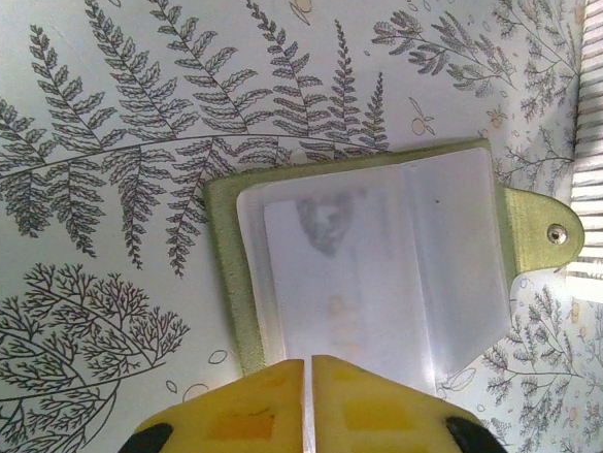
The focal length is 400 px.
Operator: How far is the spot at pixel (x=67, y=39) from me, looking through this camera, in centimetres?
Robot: approximately 10.8 cm
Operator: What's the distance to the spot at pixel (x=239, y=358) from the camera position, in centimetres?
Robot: approximately 13.4 cm
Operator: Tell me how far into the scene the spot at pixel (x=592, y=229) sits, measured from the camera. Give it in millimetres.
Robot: approximately 248 mm
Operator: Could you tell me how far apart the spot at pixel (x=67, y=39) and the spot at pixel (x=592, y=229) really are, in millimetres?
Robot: approximately 287 mm
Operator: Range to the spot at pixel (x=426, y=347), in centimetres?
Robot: approximately 16.7 cm
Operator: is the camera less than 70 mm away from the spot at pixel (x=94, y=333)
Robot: no
